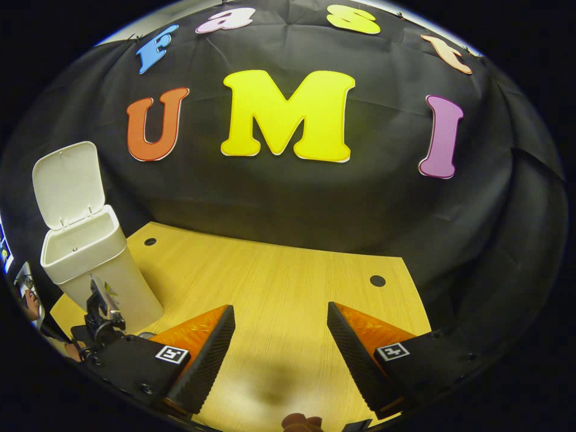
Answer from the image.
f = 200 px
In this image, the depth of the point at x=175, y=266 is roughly 0.546 m.
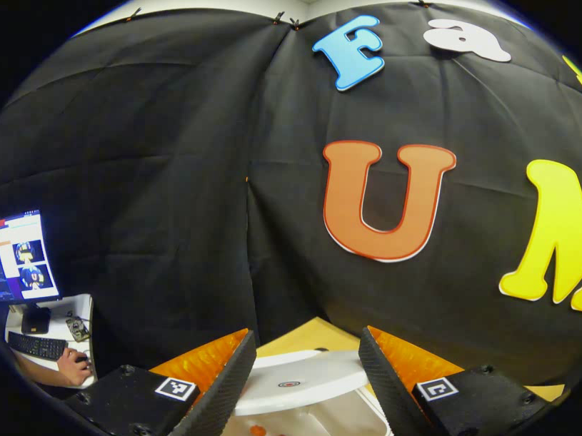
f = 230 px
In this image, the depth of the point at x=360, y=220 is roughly 0.494 m.
